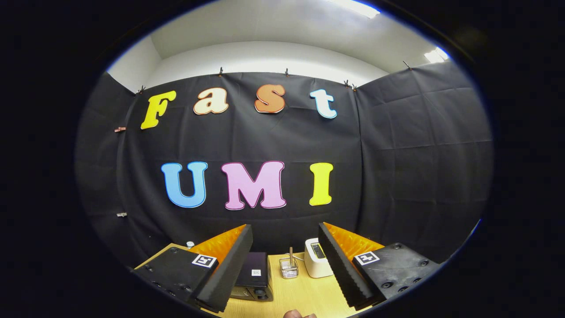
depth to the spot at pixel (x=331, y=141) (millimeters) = 1006
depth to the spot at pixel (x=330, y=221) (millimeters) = 920
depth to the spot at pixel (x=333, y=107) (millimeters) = 1071
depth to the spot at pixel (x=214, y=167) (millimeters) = 784
